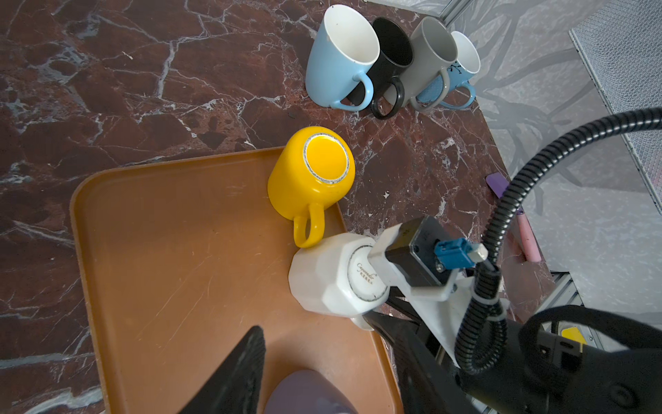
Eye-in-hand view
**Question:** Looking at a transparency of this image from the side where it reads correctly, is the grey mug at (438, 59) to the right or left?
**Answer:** Right.

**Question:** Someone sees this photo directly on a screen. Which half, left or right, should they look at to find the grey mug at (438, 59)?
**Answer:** Right.

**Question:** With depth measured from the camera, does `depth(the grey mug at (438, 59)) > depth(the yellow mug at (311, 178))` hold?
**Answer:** Yes.

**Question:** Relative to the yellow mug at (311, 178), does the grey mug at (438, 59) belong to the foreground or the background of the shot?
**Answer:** The background.

